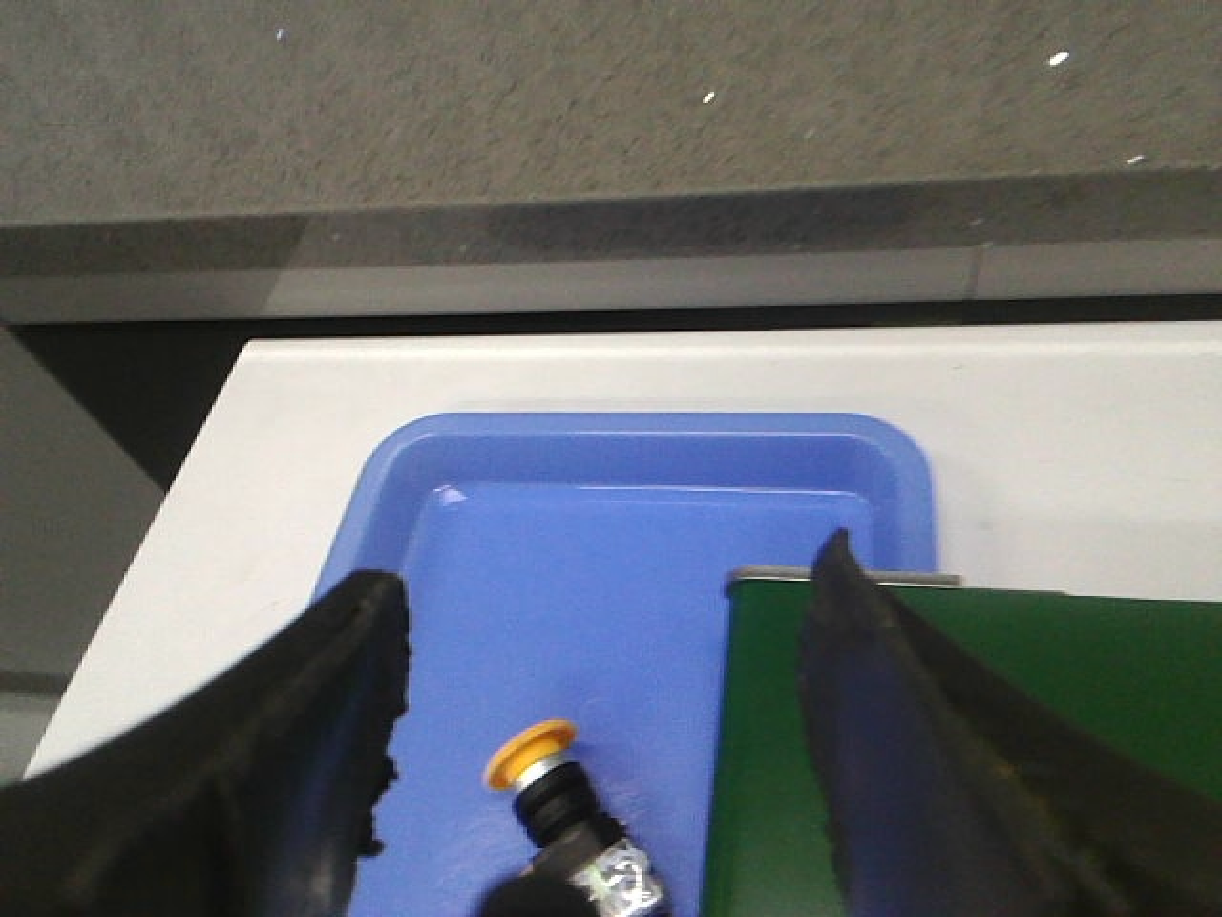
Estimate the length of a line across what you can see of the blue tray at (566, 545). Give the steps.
Real span ≈ 17.3 cm
Opposite edges: (627, 415), (627, 822)
Span in pixels = 822 - 415 = 407 px
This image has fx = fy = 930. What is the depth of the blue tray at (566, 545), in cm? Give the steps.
Distance = focal length × real span / span in pixels = 930 × 17.3 / 407 = 39.5 cm
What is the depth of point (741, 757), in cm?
29.8
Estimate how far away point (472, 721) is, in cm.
39.3
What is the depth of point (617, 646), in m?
0.40
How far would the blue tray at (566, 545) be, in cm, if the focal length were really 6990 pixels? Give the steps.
Distance = focal length × real span / span in pixels = 6990 × 17.3 / 407 = 297.1 cm
